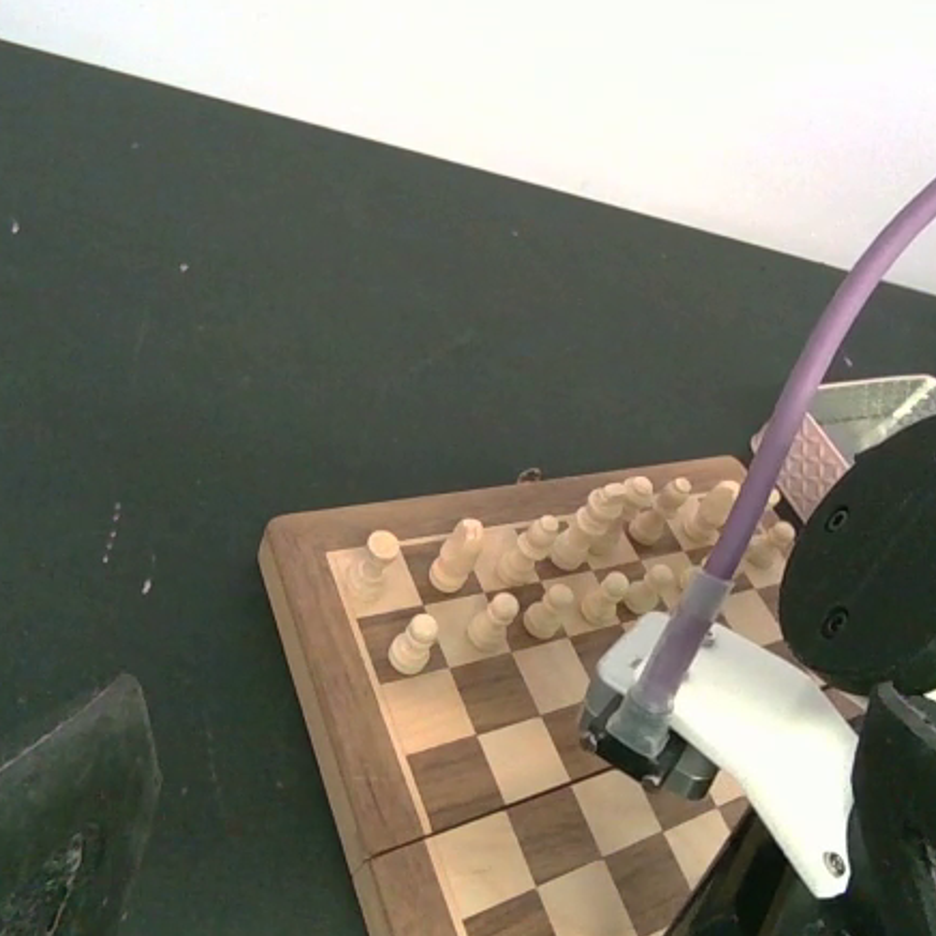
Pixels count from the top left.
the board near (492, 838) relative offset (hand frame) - 0.6 cm left, then 18.9 cm down, then 14.2 cm forward
